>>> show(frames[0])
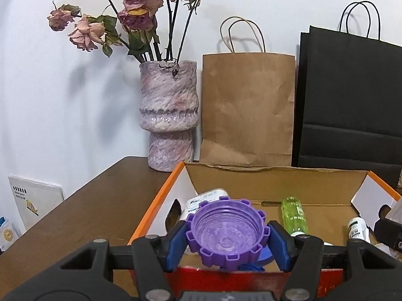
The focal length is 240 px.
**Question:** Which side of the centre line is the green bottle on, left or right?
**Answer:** Right

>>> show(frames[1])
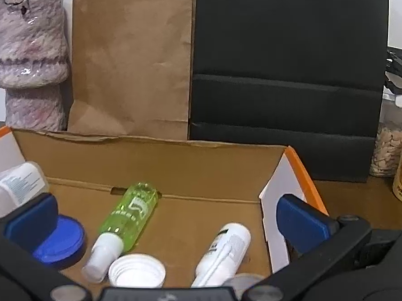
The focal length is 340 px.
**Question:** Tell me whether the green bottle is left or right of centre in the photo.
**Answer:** Left

